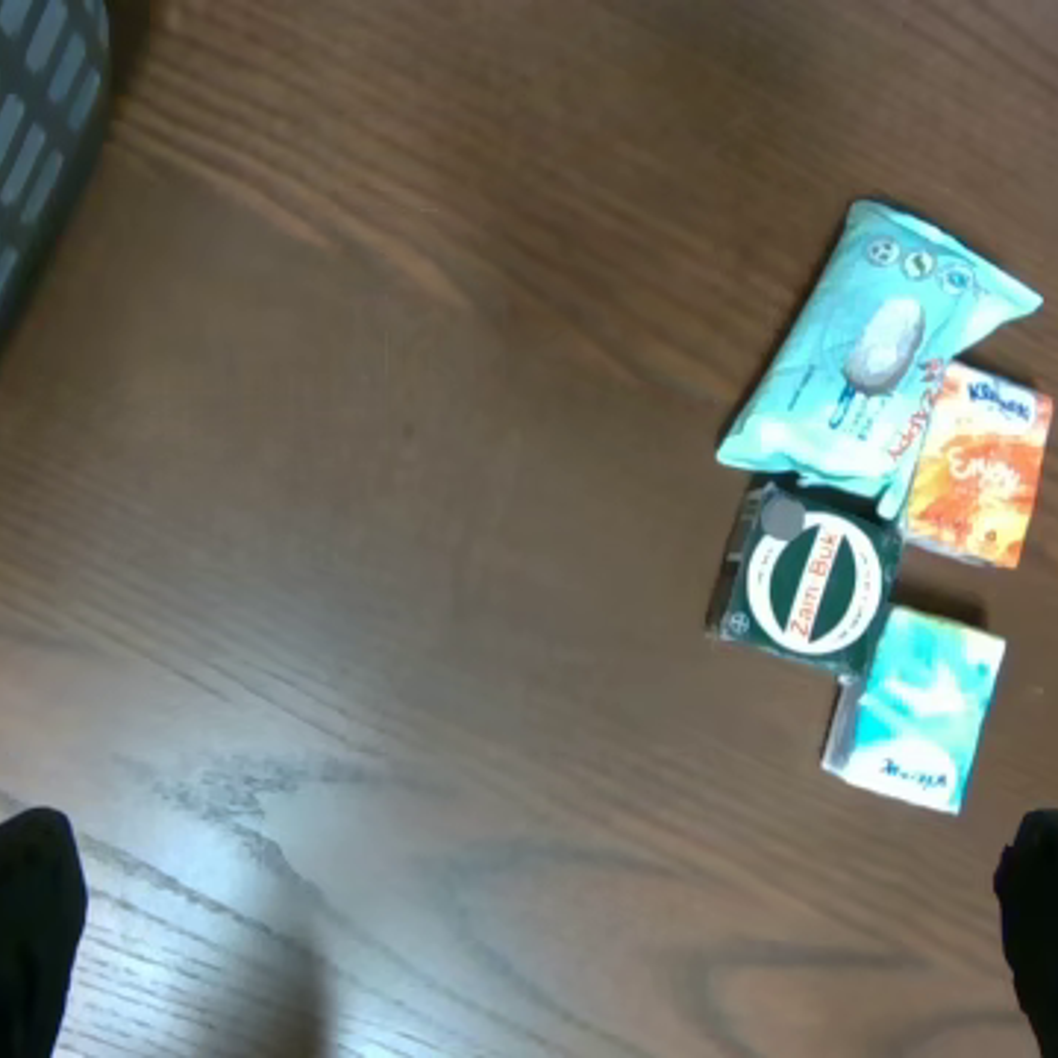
<question>How wide should I open the fingers to get around the small orange packet? I need it in centimetres. A rough figure will do.</question>
<answer>5 cm</answer>
<question>Whats the length of the small orange packet
I need it in centimetres. A rough figure will do.</question>
<answer>7 cm</answer>
